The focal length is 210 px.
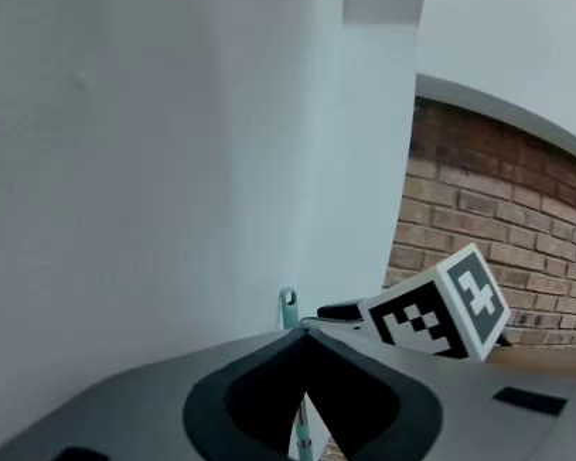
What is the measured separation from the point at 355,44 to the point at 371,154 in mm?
212

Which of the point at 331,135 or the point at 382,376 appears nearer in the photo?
the point at 382,376

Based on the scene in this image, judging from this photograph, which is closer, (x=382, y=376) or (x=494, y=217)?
(x=382, y=376)

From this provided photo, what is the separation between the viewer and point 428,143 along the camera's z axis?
1.474 ft

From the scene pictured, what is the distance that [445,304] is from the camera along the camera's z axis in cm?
10.2

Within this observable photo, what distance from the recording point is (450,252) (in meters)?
0.46

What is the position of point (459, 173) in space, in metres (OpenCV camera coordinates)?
(0.430, -0.144, 0.435)

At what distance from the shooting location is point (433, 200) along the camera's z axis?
459mm

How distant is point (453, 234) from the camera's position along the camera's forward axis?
451mm

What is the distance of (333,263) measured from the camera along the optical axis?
0.34m

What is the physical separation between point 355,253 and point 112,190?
319 millimetres

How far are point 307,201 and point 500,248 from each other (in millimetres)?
542

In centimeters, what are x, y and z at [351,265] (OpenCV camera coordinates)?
(10.3, 5.7, 33.5)

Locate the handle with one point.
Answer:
(303, 432)

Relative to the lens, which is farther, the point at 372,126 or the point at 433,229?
the point at 433,229

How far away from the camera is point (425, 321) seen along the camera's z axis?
110 millimetres

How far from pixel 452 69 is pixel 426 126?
6.51 inches

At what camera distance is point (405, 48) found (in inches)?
10.84
